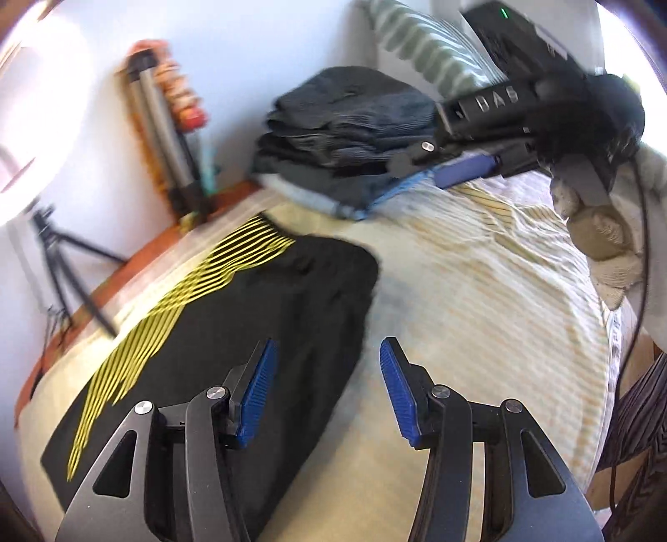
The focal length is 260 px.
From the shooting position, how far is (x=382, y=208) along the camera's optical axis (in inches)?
12.36

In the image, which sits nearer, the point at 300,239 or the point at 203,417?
the point at 203,417

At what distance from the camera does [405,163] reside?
156 millimetres

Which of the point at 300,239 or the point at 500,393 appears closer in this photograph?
the point at 500,393

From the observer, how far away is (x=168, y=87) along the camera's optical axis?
0.233 m

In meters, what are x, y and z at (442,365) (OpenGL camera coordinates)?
(0.089, -0.071, -0.176)

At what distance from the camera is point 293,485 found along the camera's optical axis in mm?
130

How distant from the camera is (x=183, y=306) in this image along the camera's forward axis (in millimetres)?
246

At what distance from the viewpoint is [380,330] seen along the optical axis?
205mm

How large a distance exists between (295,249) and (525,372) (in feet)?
0.823

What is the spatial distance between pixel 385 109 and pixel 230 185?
322 mm

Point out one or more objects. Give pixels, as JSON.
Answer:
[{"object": "pale knitted glove", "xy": [604, 237]}]

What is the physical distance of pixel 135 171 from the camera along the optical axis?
0.990 ft

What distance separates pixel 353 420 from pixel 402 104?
14.63 inches

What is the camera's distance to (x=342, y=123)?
25.0 centimetres

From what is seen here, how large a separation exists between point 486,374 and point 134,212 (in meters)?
0.515

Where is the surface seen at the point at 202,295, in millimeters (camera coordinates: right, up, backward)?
(-135, -23, -251)

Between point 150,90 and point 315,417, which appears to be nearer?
point 315,417
